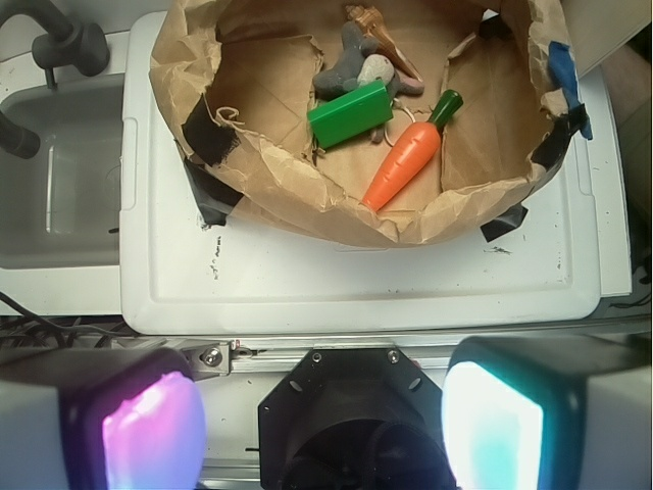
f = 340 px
Q1. Locate a green block with one point.
A1. (352, 113)

Q2. The grey sink: less than 700 millimeters from camera? Return a boolean.
A2. true

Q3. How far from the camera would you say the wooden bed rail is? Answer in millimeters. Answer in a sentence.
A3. I'd need a view that shows the wooden bed rail, and this one doesn't.

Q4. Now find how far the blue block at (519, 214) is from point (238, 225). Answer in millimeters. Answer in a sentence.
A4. I don't see the blue block anywhere in the frame.

